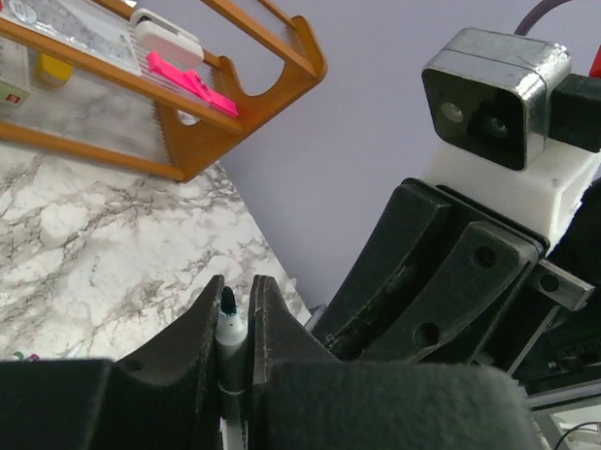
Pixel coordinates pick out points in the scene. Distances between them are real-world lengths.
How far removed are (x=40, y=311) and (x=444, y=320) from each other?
1.366ft

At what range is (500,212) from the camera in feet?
0.565

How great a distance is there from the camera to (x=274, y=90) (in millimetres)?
588

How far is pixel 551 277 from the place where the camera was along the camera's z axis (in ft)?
0.511

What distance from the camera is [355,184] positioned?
2.606 feet

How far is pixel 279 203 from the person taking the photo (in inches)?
33.93

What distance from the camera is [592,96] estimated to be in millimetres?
138

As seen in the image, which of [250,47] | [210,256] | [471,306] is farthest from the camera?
[250,47]

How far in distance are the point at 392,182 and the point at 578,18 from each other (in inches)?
13.26

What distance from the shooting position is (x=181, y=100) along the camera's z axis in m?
0.518

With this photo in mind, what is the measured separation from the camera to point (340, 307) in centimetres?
17.3

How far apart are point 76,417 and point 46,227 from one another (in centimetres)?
51.5

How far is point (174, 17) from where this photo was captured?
834mm

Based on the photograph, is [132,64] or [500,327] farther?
[132,64]

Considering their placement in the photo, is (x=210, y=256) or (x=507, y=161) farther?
(x=210, y=256)

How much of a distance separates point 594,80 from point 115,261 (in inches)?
20.08

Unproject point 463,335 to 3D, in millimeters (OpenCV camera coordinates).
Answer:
(60, 41, 162)

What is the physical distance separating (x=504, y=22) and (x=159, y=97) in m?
0.513

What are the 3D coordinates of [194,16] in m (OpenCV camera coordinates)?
(-0.211, -0.413, 0.820)

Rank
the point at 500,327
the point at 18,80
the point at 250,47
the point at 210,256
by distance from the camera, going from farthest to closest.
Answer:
the point at 250,47
the point at 210,256
the point at 18,80
the point at 500,327

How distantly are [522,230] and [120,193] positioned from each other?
53.6 cm

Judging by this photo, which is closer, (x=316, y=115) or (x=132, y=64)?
(x=132, y=64)

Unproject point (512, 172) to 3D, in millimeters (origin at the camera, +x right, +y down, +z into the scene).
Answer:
(80, -20, 168)
